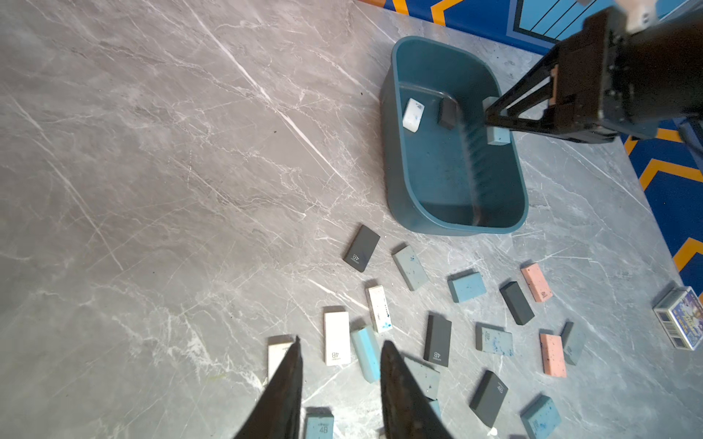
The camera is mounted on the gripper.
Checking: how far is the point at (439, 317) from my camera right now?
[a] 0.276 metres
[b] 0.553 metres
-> a
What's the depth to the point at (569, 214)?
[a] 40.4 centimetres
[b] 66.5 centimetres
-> a
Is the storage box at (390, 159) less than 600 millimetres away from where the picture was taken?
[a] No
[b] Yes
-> b
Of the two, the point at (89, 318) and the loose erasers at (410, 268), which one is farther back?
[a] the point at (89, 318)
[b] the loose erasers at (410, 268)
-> b
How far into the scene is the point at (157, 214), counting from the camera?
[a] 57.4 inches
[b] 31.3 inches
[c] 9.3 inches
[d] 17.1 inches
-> c
